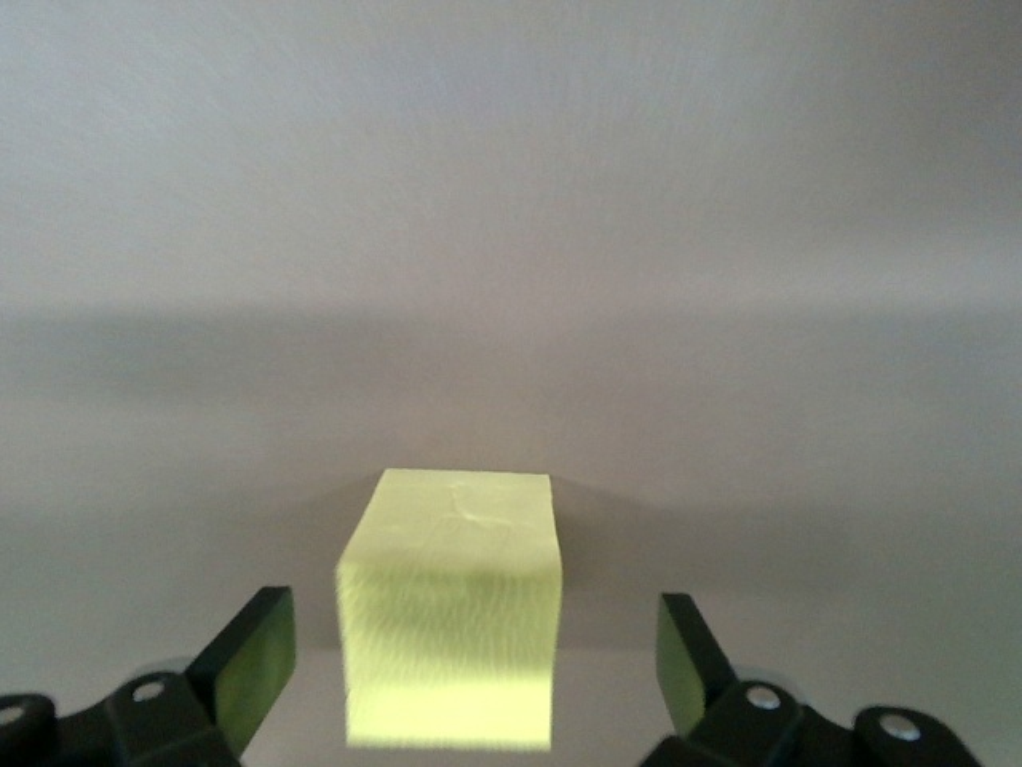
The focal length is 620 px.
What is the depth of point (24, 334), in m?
0.206
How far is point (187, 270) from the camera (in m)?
0.199
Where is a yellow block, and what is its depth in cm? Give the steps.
Pixel: (449, 568)
Edges: (338, 607), (558, 611)
Apparent size = √((558 - 338)² + (611 - 607)²) = 220 px
Real size ≈ 6.0 cm
Distance = focal length × real size / apparent size = 620 × 6.0 / 220 = 16.9 cm
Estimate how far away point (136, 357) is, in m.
0.208
